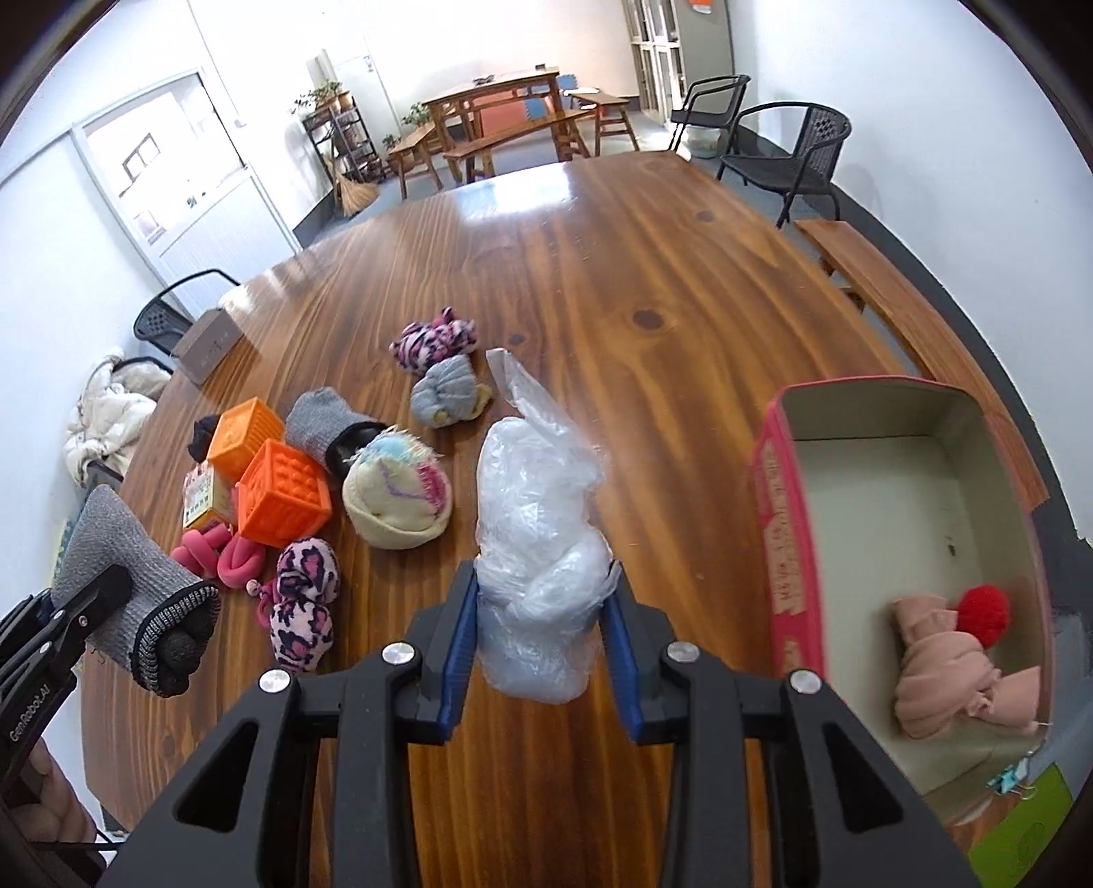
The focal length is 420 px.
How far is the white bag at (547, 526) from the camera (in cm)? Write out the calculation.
Actual size ≈ 2.9 cm
Edge pixels: (477, 526), (591, 526)
Size in pixels = 591 - 477 = 114 px
Depth = focal length × actual size / size in pixels = 420 × 2.9 / 114 = 10.7 cm
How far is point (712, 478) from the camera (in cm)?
23.9
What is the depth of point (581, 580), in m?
0.094
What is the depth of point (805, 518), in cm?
15.5
